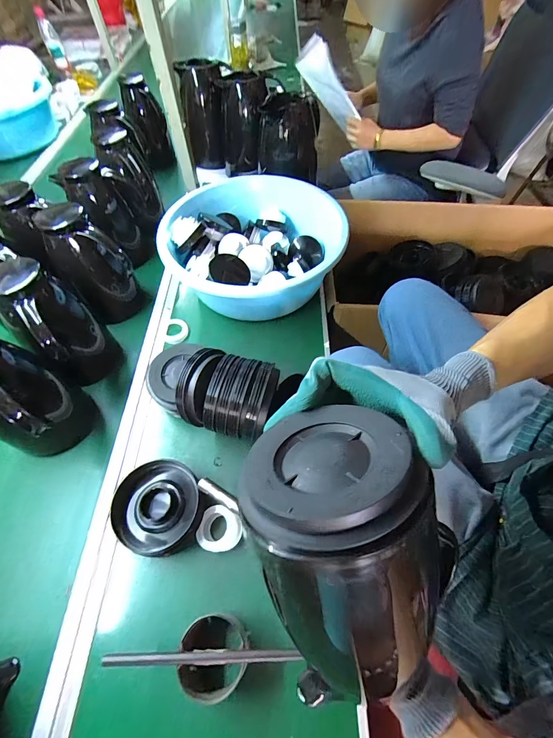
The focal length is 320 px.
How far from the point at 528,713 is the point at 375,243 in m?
0.968

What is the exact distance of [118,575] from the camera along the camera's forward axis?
46.2 centimetres

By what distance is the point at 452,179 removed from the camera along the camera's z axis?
3.404 ft

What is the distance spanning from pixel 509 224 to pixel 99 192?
3.398ft

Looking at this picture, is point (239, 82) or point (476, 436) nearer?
point (476, 436)

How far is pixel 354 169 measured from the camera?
1.312 meters

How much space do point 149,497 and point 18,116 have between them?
1.401 meters

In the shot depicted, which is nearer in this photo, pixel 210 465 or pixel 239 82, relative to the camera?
pixel 210 465

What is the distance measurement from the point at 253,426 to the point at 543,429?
0.405m

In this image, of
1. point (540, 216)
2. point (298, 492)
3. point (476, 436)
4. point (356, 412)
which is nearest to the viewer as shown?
point (298, 492)

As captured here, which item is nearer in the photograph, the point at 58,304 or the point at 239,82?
the point at 58,304

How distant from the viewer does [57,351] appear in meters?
0.492

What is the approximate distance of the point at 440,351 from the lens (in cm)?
53.1

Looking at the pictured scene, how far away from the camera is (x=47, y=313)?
52.5cm

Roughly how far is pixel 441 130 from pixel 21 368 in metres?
1.372

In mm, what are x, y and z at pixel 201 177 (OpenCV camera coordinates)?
(-250, -632, 1068)

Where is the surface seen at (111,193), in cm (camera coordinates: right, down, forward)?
(-35.6, -37.7, 69.5)

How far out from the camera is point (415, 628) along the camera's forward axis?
23.1cm

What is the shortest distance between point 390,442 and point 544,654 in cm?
31.8

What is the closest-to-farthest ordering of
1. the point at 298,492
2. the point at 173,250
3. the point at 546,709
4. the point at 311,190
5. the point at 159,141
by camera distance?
the point at 298,492
the point at 546,709
the point at 173,250
the point at 311,190
the point at 159,141

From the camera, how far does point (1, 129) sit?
1101 mm

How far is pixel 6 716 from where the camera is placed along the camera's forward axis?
0.373 m

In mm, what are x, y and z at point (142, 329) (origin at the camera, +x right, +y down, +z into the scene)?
(-306, -91, 735)
